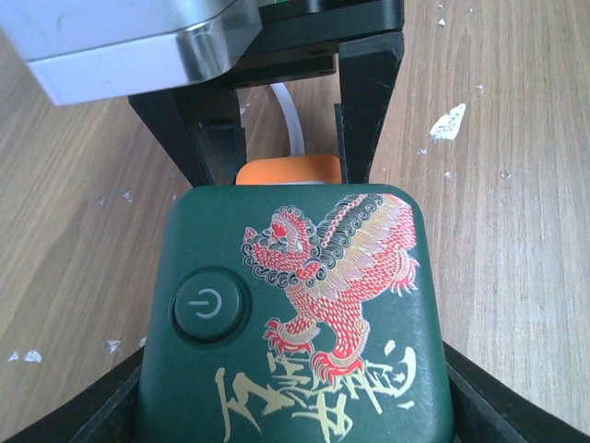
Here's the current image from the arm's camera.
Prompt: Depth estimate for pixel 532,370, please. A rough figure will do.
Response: Approx. 15 cm.

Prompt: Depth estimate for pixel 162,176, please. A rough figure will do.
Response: Approx. 20 cm.

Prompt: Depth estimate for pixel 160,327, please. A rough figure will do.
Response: Approx. 7 cm.

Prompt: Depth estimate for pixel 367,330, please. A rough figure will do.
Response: Approx. 6 cm.

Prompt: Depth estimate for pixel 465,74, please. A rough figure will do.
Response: Approx. 21 cm.

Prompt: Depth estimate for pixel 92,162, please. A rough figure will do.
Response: Approx. 21 cm.

